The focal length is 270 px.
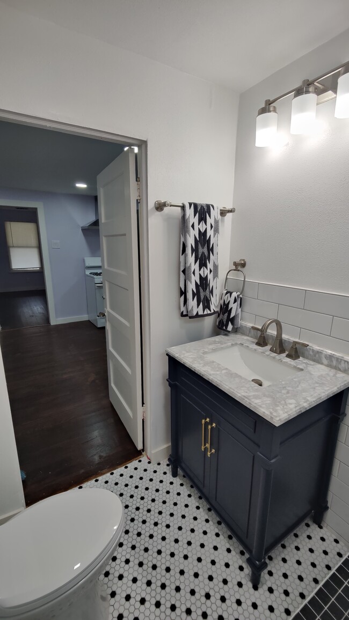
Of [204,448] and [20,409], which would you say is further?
[20,409]

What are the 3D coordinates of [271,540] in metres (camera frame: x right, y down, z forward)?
(0.42, 1.00, 1.15)

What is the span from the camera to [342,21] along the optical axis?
1029 mm

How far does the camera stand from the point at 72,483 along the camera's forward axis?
163 cm

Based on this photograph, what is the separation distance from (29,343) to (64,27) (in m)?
3.54

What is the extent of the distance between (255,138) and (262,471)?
1.63 metres

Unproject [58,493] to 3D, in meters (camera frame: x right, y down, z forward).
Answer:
(-0.69, 1.09, 1.59)

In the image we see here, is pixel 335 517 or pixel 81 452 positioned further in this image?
pixel 81 452

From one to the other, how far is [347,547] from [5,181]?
5018 millimetres

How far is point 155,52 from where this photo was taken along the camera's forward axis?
123 centimetres

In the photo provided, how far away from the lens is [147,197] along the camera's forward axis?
140cm

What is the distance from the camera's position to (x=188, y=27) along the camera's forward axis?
1088mm

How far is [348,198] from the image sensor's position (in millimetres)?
1132

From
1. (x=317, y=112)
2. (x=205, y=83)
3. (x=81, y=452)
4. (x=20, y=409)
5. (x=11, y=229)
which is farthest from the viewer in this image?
(x=11, y=229)

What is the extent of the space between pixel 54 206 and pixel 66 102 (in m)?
3.73

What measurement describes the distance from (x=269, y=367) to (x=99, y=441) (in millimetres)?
1388

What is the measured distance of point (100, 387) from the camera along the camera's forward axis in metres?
2.67

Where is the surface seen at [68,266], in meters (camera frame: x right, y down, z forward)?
(-1.87, -0.77, 4.70)

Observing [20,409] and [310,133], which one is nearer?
[310,133]

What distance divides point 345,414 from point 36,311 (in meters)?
5.69

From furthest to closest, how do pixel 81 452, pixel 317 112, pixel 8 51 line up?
pixel 81 452
pixel 317 112
pixel 8 51

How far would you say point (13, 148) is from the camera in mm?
2471

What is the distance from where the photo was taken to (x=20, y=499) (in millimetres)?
1408
